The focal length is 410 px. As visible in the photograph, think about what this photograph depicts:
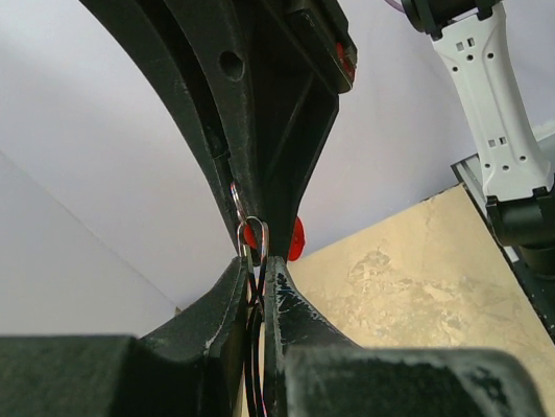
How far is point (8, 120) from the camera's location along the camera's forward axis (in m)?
0.780

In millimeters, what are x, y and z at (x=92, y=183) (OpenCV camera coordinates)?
(-388, -53, 849)

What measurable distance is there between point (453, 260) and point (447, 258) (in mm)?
12

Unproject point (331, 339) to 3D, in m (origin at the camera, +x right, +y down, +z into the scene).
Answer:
(0.010, 0.025, 0.079)

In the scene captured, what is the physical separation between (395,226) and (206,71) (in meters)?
0.673

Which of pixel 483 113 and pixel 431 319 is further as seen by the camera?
pixel 431 319

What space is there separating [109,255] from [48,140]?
0.946 ft

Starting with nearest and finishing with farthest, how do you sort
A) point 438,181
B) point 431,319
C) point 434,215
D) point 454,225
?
point 431,319 → point 454,225 → point 434,215 → point 438,181

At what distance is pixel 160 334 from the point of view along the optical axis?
0.079 metres

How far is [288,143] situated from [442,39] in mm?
312

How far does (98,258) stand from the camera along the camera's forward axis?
0.911 m

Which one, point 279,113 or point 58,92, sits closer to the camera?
point 279,113

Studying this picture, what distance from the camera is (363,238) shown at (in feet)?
2.584

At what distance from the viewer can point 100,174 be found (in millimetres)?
833

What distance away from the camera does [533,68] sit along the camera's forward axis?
65.2 centimetres

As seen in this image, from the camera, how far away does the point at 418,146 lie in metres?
0.738

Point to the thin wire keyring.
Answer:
(252,238)

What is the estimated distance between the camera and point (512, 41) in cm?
63.0
